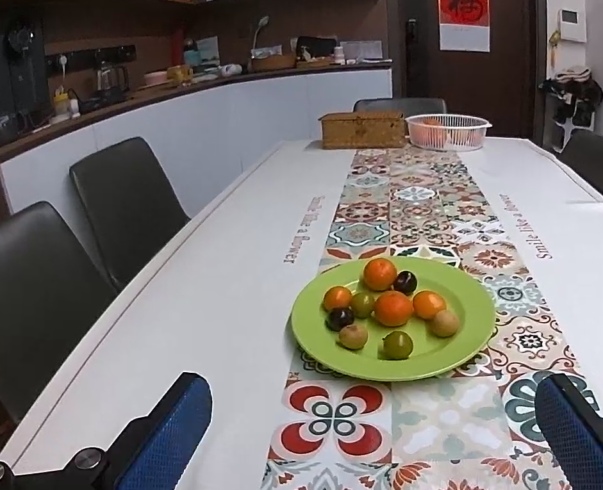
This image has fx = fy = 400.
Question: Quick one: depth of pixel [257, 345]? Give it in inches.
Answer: 16in

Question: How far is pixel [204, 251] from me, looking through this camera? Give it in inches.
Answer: 26in

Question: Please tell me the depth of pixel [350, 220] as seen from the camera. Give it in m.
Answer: 0.68m

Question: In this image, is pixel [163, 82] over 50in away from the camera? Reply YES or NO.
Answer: YES

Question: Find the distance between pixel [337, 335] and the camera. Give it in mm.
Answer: 397mm

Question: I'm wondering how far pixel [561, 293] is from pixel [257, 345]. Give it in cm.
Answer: 37cm

